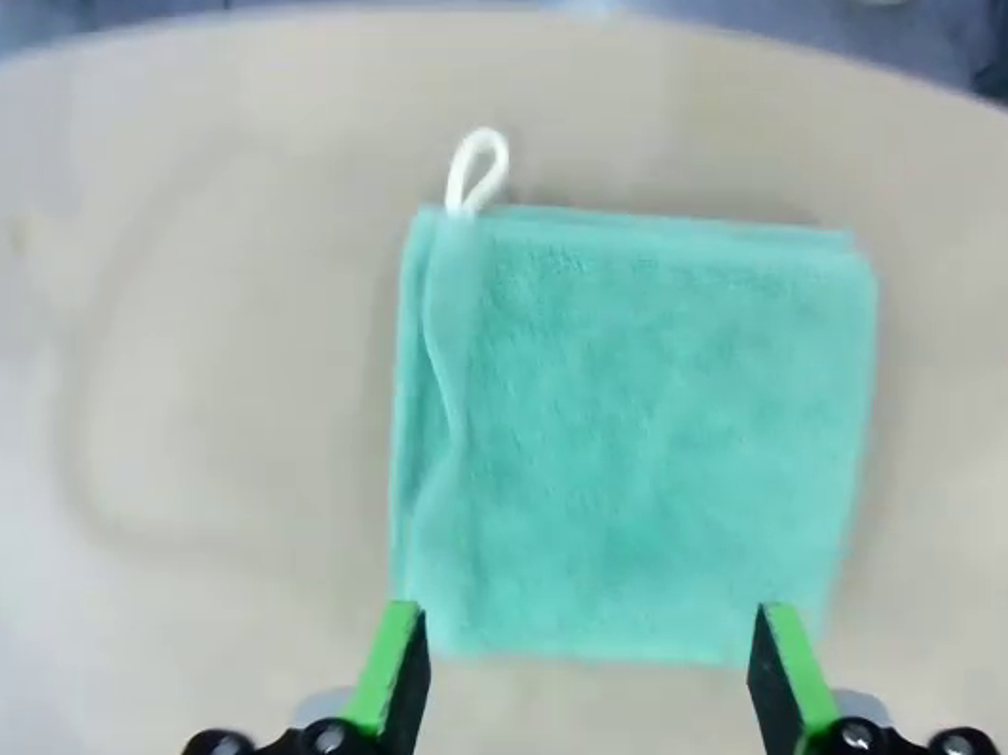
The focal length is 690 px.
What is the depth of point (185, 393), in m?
0.277
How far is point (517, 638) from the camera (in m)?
0.270
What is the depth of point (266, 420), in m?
0.277
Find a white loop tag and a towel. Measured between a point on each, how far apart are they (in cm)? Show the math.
White loop tag: at (483, 141), depth ≈ 24.0 cm
Towel: at (631, 416), depth ≈ 24.3 cm
Difference in the image plane ≈ 11.7 cm
Depth difference = 24.3 − 24.0 = 0.3 cm
Distance = √(difference in the image plane² + depth difference²) = √(11.7² + 0.3²) = 11.7 cm
